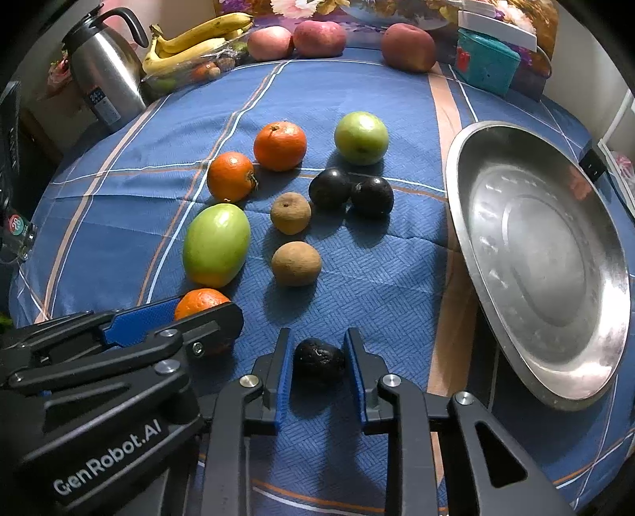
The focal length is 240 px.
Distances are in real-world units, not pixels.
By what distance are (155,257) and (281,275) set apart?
0.366 ft

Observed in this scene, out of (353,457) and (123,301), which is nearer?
(353,457)

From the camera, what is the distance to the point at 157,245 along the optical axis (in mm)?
162

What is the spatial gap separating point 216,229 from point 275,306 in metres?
0.055

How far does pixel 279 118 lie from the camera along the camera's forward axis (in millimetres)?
194

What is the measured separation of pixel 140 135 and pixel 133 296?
0.254m

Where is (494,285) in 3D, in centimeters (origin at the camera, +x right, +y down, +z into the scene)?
(11.4, 0.8, 12.5)

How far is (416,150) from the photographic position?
0.533 ft

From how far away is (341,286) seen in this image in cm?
13.6

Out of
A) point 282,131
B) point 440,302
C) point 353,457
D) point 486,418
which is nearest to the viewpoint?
point 486,418

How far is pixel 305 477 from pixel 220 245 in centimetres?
13.7

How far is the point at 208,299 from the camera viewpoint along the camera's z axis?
0.116 metres

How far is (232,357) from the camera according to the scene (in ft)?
0.423

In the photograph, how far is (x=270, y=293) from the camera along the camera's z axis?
140 millimetres

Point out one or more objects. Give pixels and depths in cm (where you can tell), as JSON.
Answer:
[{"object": "steel thermos", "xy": [104, 75]}, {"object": "teal box", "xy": [486, 61]}, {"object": "steel plate", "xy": [543, 258]}, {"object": "small dark plum", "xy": [318, 361], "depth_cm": 10.4}]

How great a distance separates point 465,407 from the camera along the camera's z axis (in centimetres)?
5.8

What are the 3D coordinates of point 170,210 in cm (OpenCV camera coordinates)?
(-12.1, -5.2, 17.2)

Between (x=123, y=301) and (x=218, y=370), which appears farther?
(x=123, y=301)
